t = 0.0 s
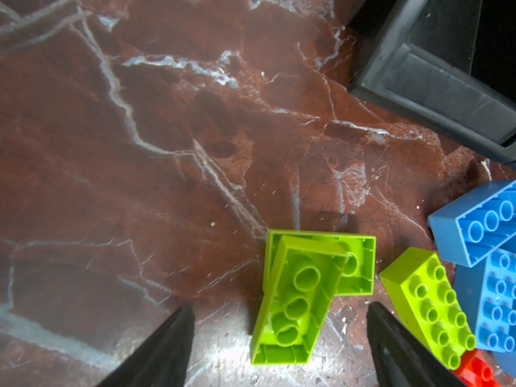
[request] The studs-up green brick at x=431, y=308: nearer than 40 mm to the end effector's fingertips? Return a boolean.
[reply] false
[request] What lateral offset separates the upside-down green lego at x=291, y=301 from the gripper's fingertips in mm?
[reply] 5 right
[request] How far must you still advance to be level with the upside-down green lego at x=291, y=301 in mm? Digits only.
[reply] 9
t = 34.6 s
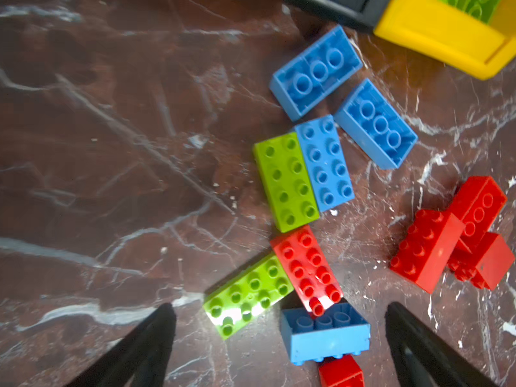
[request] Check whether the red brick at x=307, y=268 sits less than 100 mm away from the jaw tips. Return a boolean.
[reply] true
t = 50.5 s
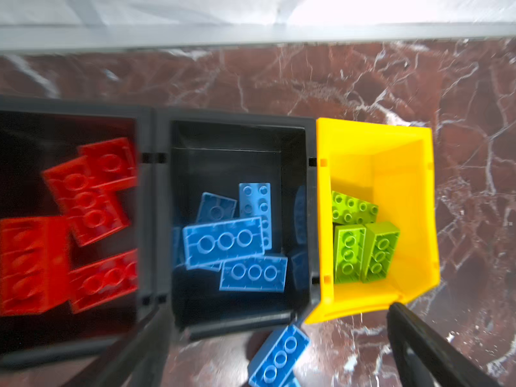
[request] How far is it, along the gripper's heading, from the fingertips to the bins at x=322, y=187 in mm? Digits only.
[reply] 98
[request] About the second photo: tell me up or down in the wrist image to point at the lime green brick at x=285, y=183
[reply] up
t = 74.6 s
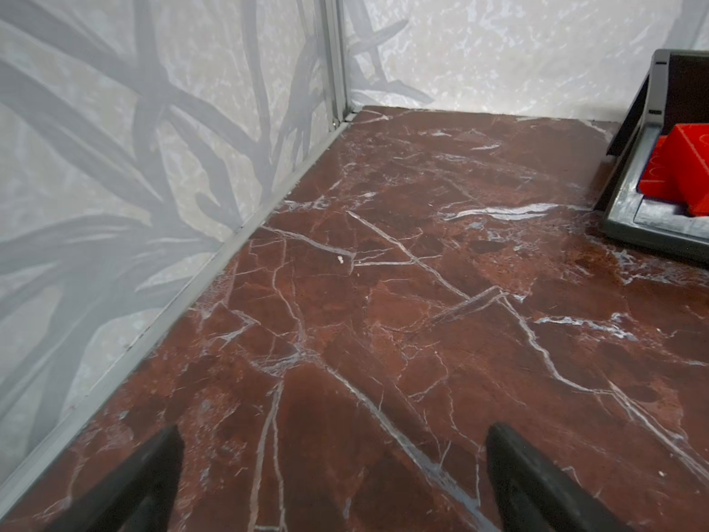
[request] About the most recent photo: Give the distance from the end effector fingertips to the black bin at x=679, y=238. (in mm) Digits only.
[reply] 241
